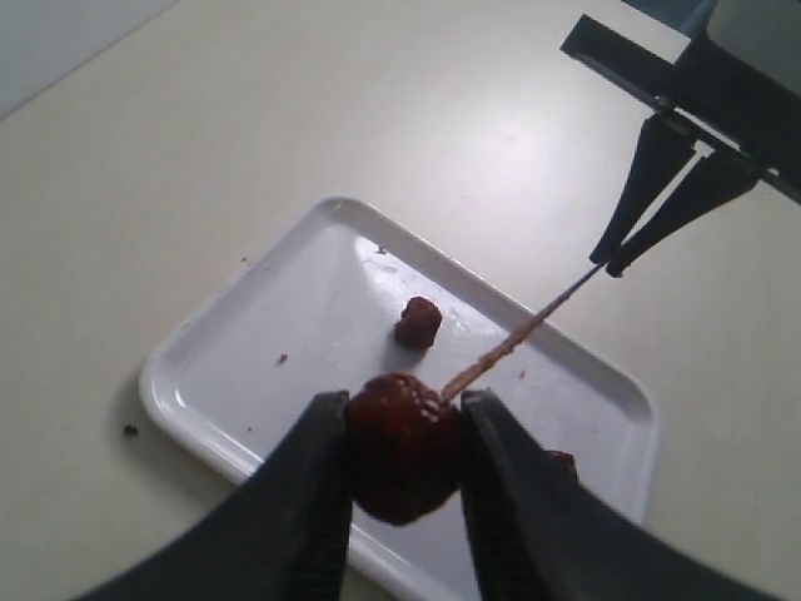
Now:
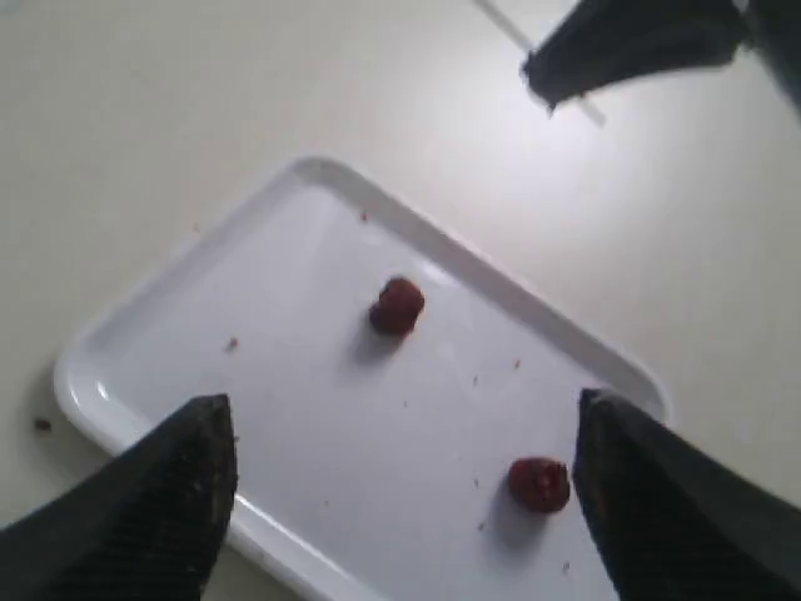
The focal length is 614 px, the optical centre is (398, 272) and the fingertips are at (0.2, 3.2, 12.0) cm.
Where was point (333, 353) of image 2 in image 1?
[367, 365]
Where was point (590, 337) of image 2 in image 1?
[582, 351]
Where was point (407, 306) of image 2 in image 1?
[427, 323]
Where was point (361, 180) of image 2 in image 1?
[378, 217]
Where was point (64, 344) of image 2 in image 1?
[145, 359]
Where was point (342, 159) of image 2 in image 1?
[361, 199]
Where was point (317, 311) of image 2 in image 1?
[350, 329]
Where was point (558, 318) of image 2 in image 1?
[557, 335]
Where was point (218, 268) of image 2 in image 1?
[264, 295]
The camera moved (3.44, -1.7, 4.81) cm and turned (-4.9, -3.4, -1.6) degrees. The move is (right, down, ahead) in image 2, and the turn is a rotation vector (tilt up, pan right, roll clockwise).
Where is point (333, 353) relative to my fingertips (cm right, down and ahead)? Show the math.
Same point in image 1: (367, 365)
Lens distortion: small
With the camera's turn undone = (367, 365) rotated by (4.9, 3.4, 1.6) degrees = (402, 311)
Parallax in x = 402 - 333 = 69 px
Pixels from centre = 402 - 398 = 4 px
Depth = (focal length * move right - pixels from centre * move ahead) / parallax = (614 * 3.44 - 4 * 4.81) / 69 = (2112.16 - 19.24) / 69 = 2092.92 / 69 = 30.3 cm
Right of the camera = (x - centre x) * depth / focal length = (333 - 398) * 30.3 / 614 = -3.2 cm
Down from the camera = (y - centre y) * depth / focal length = (353 - 272) * 30.3 / 614 = 4.0 cm
Offset = (right, down, depth) - fingertips = (-3.2, 4.0, 30.3) - (0.2, 3.2, 12.0) = (-3.4, 0.8, 18.3) cm
If I closed now, would that point be between the fingertips? no
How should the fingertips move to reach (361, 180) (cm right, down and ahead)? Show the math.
Same point in image 1: (378, 217)
Lens distortion: small
With the camera's turn undone = (378, 217) rotated by (4.9, 3.4, 1.6) degrees = (417, 163)
Parallax in x = 417 - 361 = 56 px
Pixels from centre = 417 - 398 = 19 px
Depth = (focal length * move right - pixels from centre * move ahead) / parallax = (614 * 3.44 - 19 * 4.81) / 56 = (2112.16 - 91.39) / 56 = 2020.77 / 56 = 36.1 cm
Right of the camera = (x - centre x) * depth / focal length = (361 - 398) * 36.1 / 614 = -2.2 cm
Down from the camera = (y - centre y) * depth / focal length = (180 - 272) * 36.1 / 614 = -5.4 cm
Offset = (right, down, depth) - fingertips = (-2.2, -5.4, 36.1) - (0.2, 3.2, 12.0) = (-2.4, -8.6, 24.1) cm
If I closed now, would that point be between the fingertips? no
